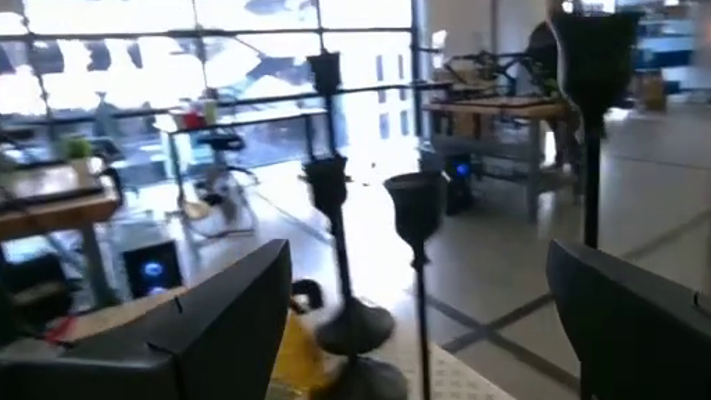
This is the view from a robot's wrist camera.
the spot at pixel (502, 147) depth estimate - 358.7 centimetres
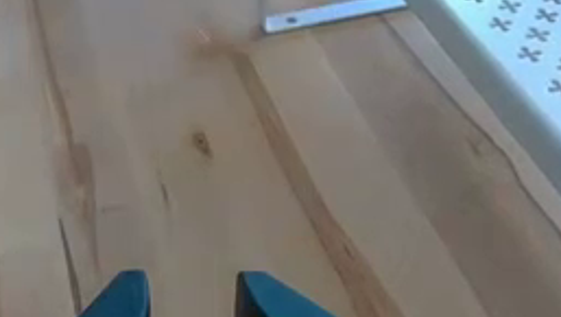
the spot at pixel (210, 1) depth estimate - 48.6 centimetres
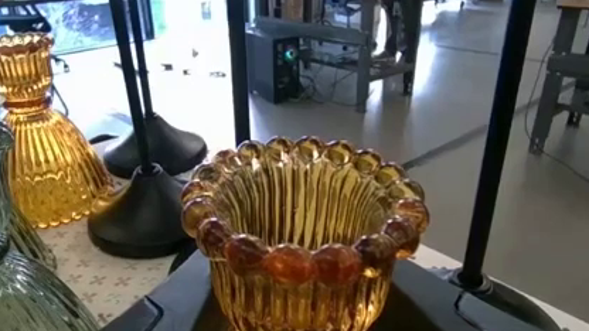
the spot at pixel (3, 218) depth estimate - 11.2 centimetres
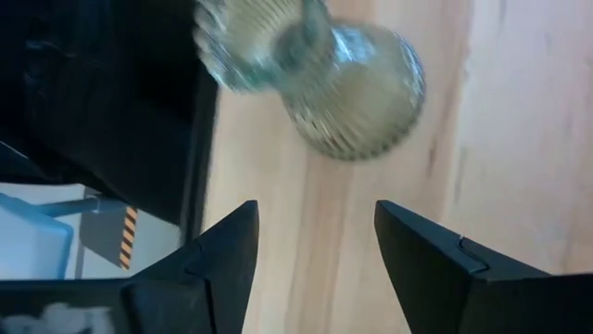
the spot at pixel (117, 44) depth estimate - 48.6 centimetres
